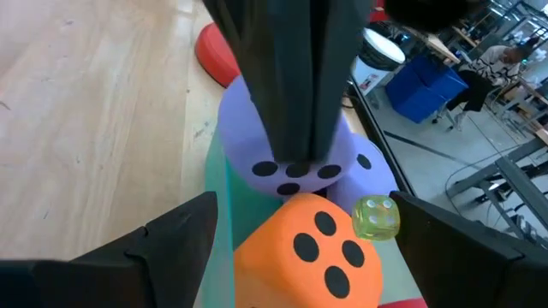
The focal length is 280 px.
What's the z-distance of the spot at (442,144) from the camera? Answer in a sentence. From where the picture was taken, the spot at (442,144) is about 2897 mm away.
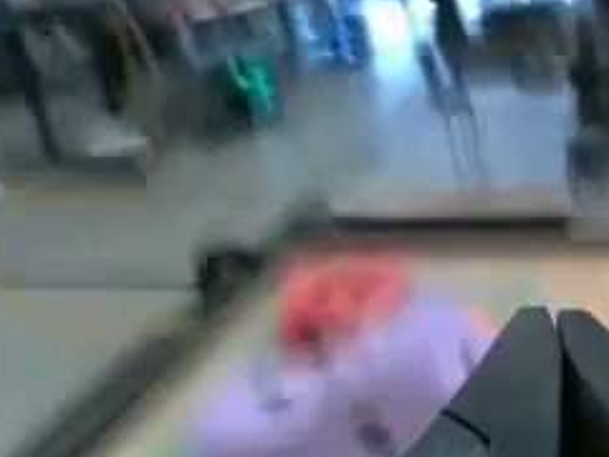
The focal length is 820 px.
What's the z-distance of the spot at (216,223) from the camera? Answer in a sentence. From where the picture was taken, the spot at (216,223) is about 3502 mm away.
